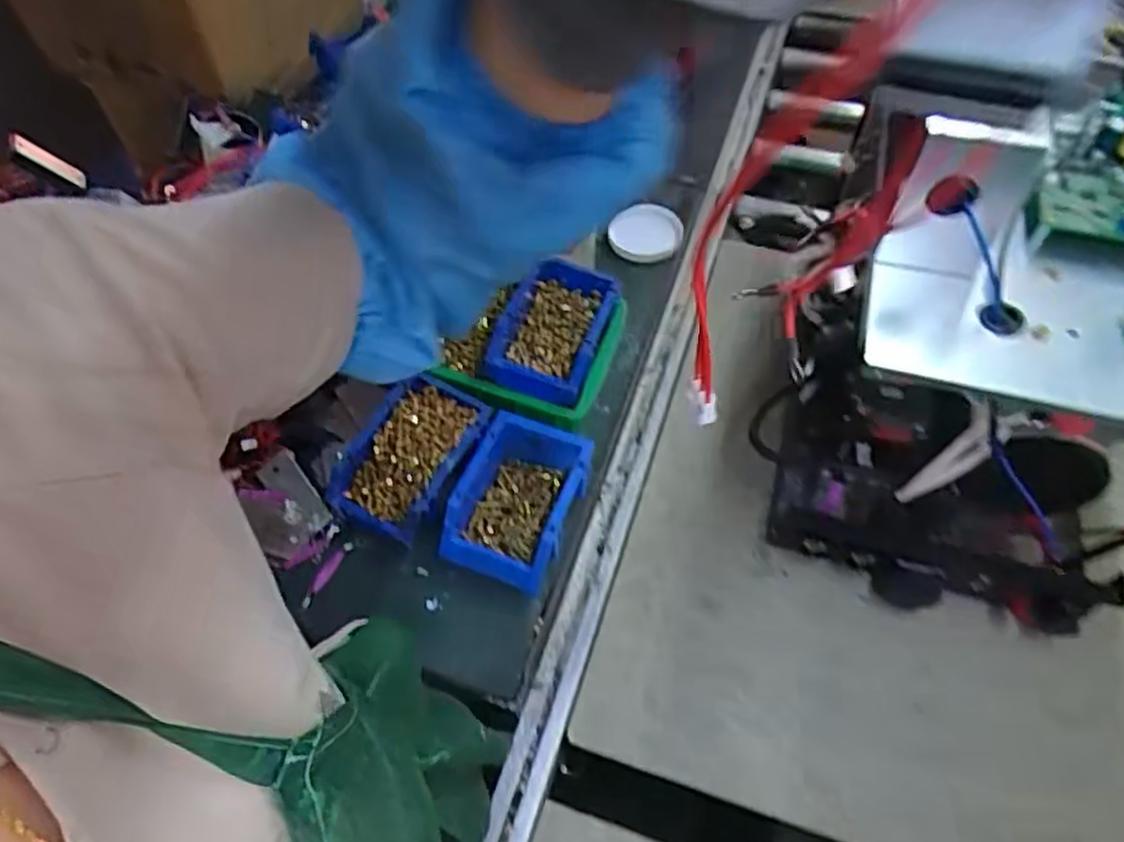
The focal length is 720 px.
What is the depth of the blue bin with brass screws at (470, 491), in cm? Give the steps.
Edges: (546, 425), (482, 575)
Actual size ≈ 16.3 cm
Size in pixels = √((546 − 482)² + (575 − 425)²) = 163 px
Depth = focal length × actual size ÷ size in pixels = 720 × 16.3 ÷ 163 = 72.0 cm
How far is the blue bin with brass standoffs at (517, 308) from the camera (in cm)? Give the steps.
Edges: (577, 265), (523, 394)
Actual size ≈ 15.5 cm
Size in pixels = √((577 − 523)² + (394 − 265)²) = 140 px
Depth = focal length × actual size ÷ size in pixels = 720 × 15.5 ÷ 140 = 79.7 cm
